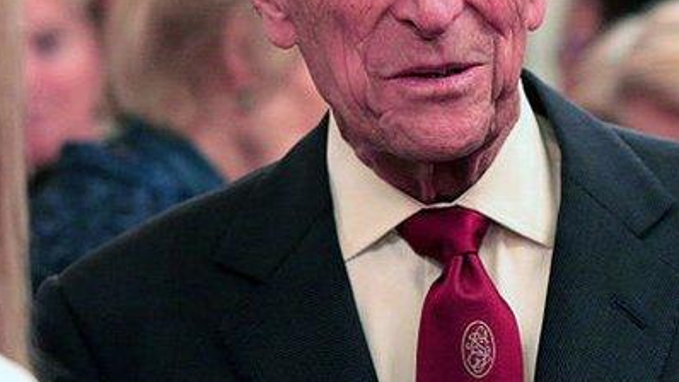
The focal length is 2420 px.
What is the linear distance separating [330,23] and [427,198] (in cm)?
20

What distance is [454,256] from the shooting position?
2.34m

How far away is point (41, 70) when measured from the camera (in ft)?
15.7

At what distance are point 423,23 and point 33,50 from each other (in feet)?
8.46

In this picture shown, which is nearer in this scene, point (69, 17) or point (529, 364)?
point (529, 364)

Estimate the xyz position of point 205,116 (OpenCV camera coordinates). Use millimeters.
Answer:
(-223, -124, 4051)

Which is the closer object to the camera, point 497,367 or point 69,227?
point 497,367

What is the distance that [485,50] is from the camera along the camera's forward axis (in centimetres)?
234

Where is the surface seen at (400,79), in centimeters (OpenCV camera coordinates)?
(6, -11, 234)

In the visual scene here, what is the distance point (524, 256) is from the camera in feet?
7.90

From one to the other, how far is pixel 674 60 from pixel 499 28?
78.7 inches

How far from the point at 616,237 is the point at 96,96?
108 inches

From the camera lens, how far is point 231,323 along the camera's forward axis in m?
2.41

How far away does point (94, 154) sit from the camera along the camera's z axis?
12.7ft

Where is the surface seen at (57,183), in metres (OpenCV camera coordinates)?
(-0.44, -0.01, 3.83)

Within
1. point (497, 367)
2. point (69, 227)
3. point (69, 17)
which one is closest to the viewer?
point (497, 367)

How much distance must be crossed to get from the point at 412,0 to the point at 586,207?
10.6 inches

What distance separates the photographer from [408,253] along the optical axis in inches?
94.9

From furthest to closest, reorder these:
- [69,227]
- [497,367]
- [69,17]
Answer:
[69,17], [69,227], [497,367]

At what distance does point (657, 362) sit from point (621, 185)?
0.19 metres

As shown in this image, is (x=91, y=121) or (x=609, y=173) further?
(x=91, y=121)

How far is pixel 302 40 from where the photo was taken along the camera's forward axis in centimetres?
244

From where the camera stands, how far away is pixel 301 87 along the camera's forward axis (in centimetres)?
416
